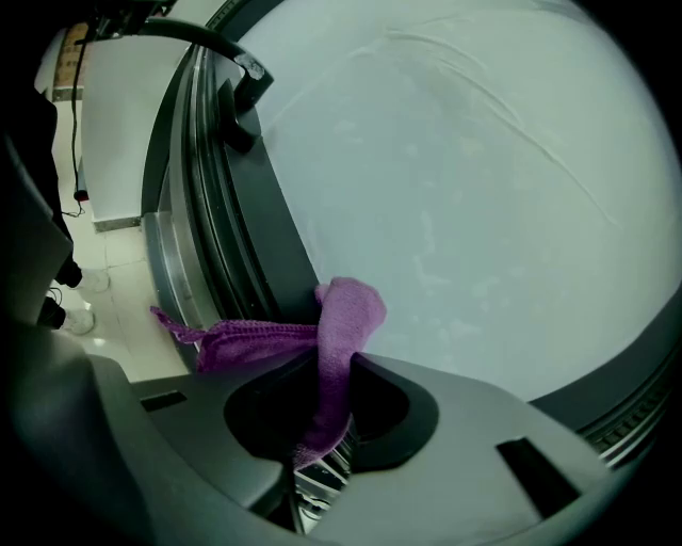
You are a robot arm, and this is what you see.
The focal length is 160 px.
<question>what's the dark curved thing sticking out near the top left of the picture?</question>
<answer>it looks like a dark handle attached to the frame of the panel.</answer>
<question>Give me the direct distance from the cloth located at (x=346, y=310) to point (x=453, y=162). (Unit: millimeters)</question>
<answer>117 millimetres</answer>
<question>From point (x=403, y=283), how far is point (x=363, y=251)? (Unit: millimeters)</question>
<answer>36 millimetres</answer>
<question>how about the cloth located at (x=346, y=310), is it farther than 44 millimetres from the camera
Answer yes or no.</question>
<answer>Yes</answer>
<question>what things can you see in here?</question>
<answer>a purple cloth, gripper jaws, a pale framed panel, a dark handle, a tiled floor</answer>
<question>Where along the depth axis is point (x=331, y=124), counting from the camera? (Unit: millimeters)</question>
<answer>103 millimetres</answer>
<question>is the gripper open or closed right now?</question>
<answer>it's mostly closed, pinched around something soft.</answer>
